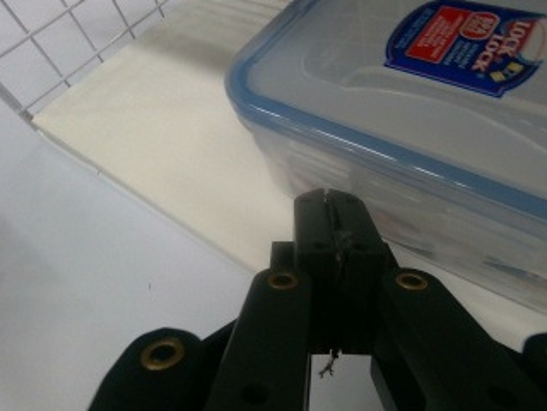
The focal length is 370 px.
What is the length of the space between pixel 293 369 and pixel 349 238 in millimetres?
35

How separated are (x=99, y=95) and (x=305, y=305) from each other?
0.631 feet

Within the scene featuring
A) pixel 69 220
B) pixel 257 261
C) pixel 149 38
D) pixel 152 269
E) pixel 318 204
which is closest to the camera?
pixel 318 204

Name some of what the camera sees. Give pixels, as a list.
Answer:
- blue-edged lid (476,129)

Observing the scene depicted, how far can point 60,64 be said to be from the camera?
0.844 ft

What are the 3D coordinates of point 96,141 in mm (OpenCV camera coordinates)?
(-88, -32, 188)

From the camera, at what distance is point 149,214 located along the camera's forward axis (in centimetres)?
17.2

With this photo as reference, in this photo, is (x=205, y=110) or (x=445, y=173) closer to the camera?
(x=445, y=173)

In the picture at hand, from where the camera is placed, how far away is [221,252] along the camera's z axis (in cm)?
14.3

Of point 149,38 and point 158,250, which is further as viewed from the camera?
point 149,38

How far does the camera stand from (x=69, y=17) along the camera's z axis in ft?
0.965

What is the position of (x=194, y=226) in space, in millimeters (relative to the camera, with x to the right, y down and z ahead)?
(-31, 9, 149)

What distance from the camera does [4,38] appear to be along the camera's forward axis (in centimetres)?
29.4

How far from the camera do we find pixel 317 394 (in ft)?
0.391

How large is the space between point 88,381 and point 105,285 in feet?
0.121

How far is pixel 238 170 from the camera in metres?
0.161

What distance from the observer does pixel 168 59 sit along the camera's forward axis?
0.216 metres

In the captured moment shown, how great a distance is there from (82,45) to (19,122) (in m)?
0.076
